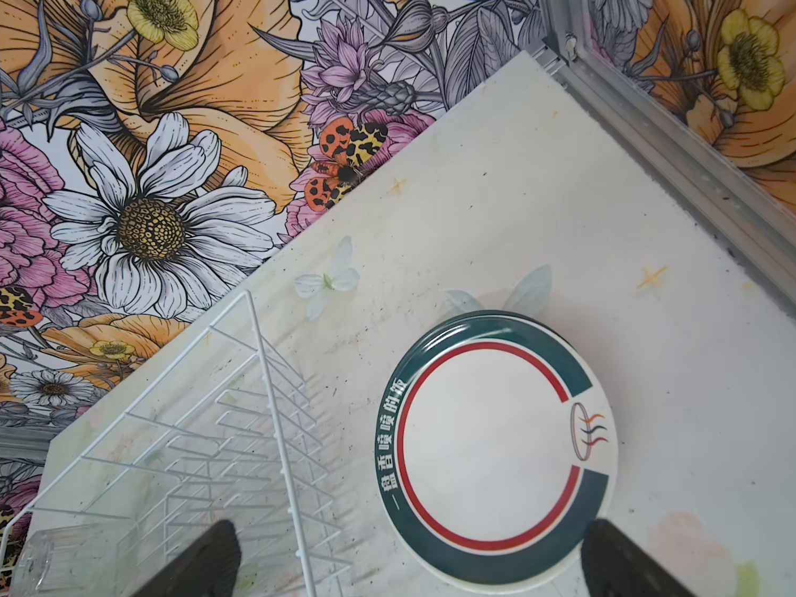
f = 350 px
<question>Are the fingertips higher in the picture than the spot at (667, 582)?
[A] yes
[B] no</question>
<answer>A</answer>
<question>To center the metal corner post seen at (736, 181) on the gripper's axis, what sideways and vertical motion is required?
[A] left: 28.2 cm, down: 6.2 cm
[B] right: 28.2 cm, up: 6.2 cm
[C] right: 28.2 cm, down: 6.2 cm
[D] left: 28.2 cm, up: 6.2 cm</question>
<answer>B</answer>
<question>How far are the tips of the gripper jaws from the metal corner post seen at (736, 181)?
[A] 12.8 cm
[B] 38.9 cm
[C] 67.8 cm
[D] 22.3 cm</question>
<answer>B</answer>
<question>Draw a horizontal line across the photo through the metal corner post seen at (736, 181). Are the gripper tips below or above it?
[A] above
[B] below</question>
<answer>B</answer>
